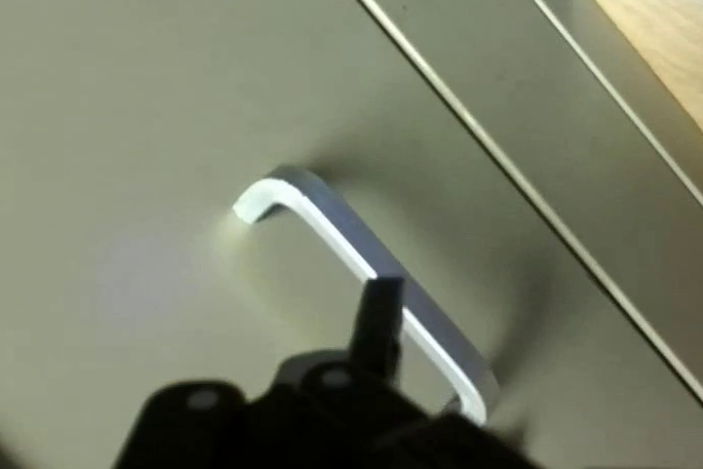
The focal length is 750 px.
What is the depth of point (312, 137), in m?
0.26
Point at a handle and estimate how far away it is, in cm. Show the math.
Location: (293, 189)
Edges: (259, 179), (497, 389)
Size in pixels = √((497 - 259)² + (389 - 179)²) = 317 px
Physical size ≈ 9.1 cm
Depth = focal length × physical size / size in pixels = 750 × 9.1 / 317 = 21.5 cm
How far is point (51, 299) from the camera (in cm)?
19.2
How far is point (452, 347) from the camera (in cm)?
21.2
